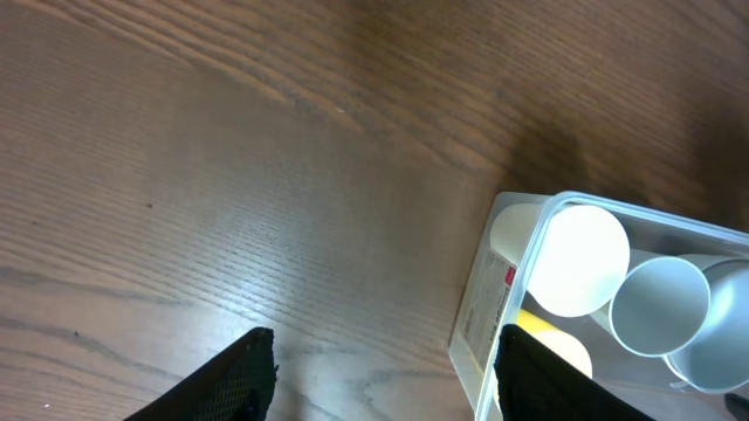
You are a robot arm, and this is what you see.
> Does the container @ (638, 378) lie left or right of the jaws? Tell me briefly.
Easy: right.
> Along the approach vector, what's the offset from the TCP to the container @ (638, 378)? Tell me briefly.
Still 0.205 m.
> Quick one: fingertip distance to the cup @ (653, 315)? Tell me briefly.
My estimate: 0.302 m.
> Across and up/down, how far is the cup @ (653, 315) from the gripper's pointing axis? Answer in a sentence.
Move 0.219 m to the right and 0.133 m down.
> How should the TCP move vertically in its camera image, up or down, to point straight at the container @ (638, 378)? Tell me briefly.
Down, in its own frame.
